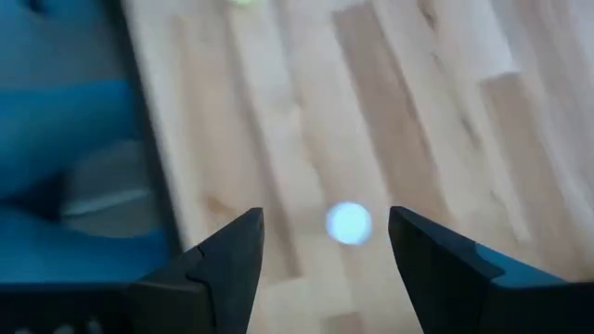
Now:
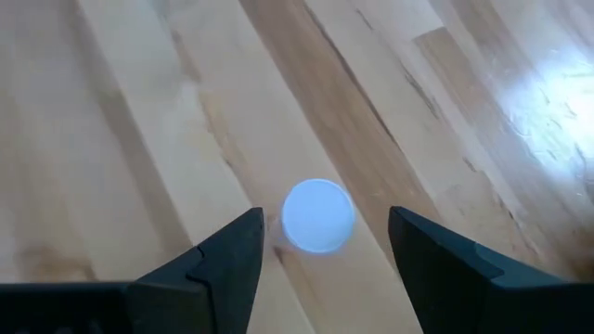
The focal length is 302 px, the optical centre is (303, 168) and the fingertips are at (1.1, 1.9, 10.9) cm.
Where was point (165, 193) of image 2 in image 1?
[274, 178]
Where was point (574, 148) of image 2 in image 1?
out of view
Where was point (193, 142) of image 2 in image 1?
[294, 149]
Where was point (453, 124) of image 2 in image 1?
[489, 158]
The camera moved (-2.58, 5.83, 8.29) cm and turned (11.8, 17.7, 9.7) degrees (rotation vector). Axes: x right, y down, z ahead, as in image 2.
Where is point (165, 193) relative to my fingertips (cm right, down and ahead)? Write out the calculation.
Match in image 1: (274, 178)
Lens distortion: small
Corrected for the turn = (274, 178) rotated by (-11.8, -17.7, -9.7) degrees = (179, 259)
Parallax in y = 259 - 193 = 66 px
Pixels from centre = 259 - 168 = 91 px
Depth = (focal length * move down - pixels from centre * move ahead) / parallax = (302 * 5.83 - 91 * 8.29) / 66 = (1760.66 - 754.39) / 66 = 1006.27 / 66 = 15.2 cm
Right of the camera = (x - centre x) * depth / focal length = (165 - 303) * 15.2 / 302 = -6.9 cm
Down from the camera = (y - centre y) * depth / focal length = (193 - 168) * 15.2 / 302 = 1.3 cm
From the fingertips = (right, down, depth) - fingertips = (-6.9, 1.3, 15.2) - (1.1, 1.9, 10.9) = (-8.0, -0.6, 4.3) cm
Between the fingers? no
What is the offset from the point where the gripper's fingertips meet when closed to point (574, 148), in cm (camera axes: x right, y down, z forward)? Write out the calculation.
Match in image 1: out of view, so can't triangulate
Depth ~ 21.3 cm
Right of the camera ~ 19.3 cm
Down from the camera ~ -1.4 cm
From the fingertips = (right, down, depth) - fingertips = (19.3, -1.4, 21.3) - (1.1, 1.9, 10.9) = (18.2, -3.3, 10.4) cm
Between the fingers? no
